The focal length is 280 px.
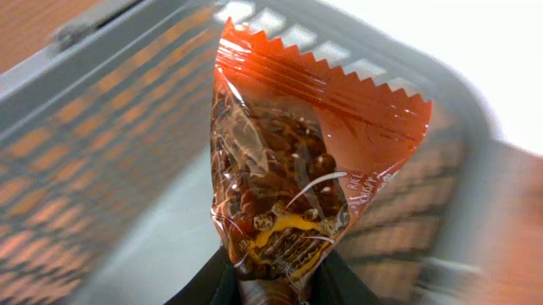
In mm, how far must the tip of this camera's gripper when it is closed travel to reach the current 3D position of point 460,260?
119

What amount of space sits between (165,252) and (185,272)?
0.039m

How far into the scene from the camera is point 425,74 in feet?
0.733

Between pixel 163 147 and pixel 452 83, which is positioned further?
pixel 163 147

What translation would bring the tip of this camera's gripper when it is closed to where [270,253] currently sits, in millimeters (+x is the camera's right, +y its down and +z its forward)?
(0, -10, -30)

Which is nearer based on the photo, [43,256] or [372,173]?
[372,173]

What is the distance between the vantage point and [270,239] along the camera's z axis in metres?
0.066

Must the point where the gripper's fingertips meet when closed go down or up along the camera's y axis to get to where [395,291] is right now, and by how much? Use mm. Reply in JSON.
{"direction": "down", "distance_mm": 51}

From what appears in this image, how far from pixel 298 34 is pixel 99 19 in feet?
0.538

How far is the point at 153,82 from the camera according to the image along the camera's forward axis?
0.924 ft

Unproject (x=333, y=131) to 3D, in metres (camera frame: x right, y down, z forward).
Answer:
(0.017, -0.006, 0.076)

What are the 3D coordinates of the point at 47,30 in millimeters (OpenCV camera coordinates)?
(-284, -152, 341)

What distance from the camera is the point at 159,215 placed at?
38.4 centimetres

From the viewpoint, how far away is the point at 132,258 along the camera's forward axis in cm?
35.6

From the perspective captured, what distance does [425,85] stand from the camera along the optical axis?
0.730 ft

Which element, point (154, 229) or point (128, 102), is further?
point (154, 229)

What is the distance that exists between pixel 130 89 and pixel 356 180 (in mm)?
254

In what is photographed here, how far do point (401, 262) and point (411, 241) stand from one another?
0.051ft

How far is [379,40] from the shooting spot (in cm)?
23.2

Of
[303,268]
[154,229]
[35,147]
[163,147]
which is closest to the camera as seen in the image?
[303,268]

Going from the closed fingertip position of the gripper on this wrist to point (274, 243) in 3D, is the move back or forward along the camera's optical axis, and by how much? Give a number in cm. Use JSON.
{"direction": "back", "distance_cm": 3.0}

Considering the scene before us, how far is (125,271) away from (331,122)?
377mm

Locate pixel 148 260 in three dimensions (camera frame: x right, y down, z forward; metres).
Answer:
(-0.165, 0.141, 0.358)

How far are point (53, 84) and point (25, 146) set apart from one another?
0.052 meters

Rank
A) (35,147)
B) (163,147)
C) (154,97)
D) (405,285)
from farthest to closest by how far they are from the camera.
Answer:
(163,147)
(154,97)
(35,147)
(405,285)

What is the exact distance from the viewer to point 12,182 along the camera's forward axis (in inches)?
8.17

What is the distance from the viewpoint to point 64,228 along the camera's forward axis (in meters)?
0.276
